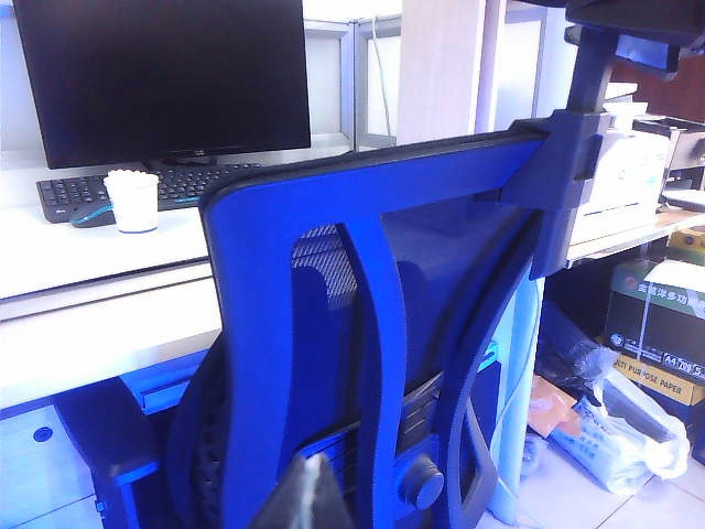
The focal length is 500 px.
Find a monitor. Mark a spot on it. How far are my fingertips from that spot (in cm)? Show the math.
Where the fingertips would meet: pixel (312, 466), depth ≈ 9.5 cm
Monitor: pixel (165, 72), depth ≈ 102.0 cm
Ahead = object depth - fingertip depth = 102.0 - 9.5 = 92.5 cm
Right of the fingertips ≈ -38.9 cm
Down from the fingertips ≈ -43.1 cm
Distance = √(ahead² + right² + down²) = √(92.5² + (-38.9)² + (-43.1)²) = 109.2 cm
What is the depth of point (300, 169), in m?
0.294
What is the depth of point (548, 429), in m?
1.282
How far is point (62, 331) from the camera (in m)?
0.638
